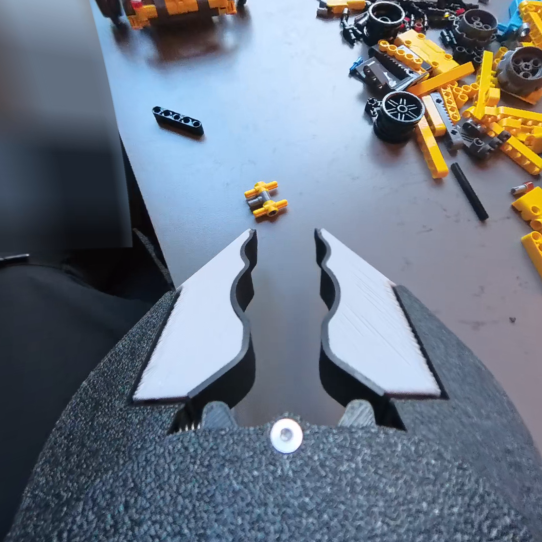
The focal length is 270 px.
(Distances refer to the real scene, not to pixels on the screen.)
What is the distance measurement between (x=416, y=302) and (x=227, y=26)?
29.5 cm

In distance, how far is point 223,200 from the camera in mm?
185

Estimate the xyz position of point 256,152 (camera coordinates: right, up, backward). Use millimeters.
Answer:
(-10, 87, -198)

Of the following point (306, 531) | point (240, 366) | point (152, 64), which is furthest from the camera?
point (152, 64)

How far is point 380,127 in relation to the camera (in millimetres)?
193

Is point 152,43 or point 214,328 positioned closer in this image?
point 214,328

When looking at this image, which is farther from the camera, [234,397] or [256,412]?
[256,412]

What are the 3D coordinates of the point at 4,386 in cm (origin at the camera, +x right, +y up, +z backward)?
(-20.7, -9.0, -23.3)

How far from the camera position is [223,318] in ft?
0.277

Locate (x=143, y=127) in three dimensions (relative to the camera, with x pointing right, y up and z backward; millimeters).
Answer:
(-94, 107, -207)

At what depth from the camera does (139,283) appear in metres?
0.392

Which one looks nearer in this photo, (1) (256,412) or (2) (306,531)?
(2) (306,531)

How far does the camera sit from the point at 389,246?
0.562 feet

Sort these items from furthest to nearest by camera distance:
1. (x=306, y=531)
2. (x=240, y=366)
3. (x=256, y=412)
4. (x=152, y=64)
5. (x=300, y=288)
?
(x=152, y=64)
(x=300, y=288)
(x=256, y=412)
(x=240, y=366)
(x=306, y=531)

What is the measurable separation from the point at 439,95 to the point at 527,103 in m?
0.081

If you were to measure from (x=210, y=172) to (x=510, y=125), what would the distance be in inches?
8.95

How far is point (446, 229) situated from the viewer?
0.570 feet

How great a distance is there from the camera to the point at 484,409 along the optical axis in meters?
0.058

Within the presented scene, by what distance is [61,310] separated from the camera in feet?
0.871

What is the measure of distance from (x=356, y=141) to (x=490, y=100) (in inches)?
4.21

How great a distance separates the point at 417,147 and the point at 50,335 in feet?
1.115

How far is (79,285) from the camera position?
29.1cm

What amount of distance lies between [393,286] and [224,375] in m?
0.063
